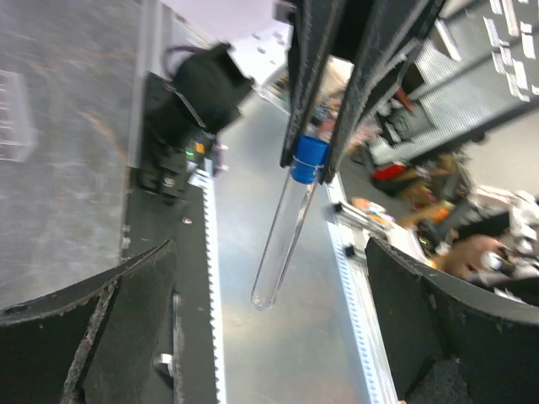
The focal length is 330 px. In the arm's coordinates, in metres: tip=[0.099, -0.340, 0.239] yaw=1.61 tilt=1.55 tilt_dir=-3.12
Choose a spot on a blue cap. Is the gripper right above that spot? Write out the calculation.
Blue cap: at (309, 155)
Going straight down, the gripper lands at: (270, 244)
Error right in the image ≈ -0.018 m (as if seen from straight overhead; perspective puts the point's pixel right of the landing spot)
Error up in the image ≈ 0.015 m
Image right, in the arm's axes = (cos(yaw), sin(yaw)) = (cos(1.61), sin(1.61)) = (-0.039, 0.999)
Image up, in the arm's axes = (-sin(yaw), cos(yaw)) = (-0.999, -0.039)
Move = error right × image right + error up × image up = -0.018 × (-0.039, 0.999) + 0.015 × (-0.999, -0.039) = (-0.014, -0.019) m
New position = tip + move = (0.099, -0.340) + (-0.014, -0.019) = (0.085, -0.359) m
Length of the move = √((-0.014)² + (-0.019)²) = 0.024 m
Lined up (within 0.02 m)? 0.024 ≥ 0.02, so no
